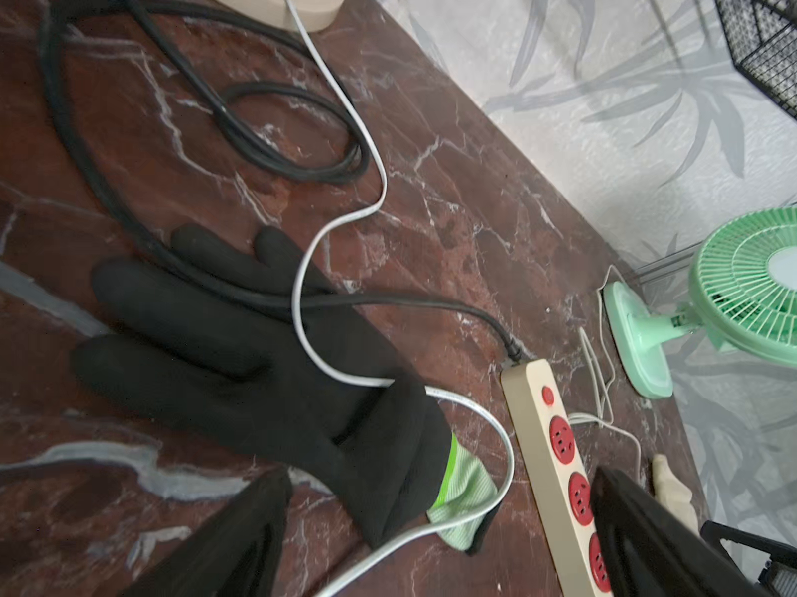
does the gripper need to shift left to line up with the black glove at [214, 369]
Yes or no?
Yes

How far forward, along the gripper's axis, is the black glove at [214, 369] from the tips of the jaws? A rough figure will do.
0.06 meters more.

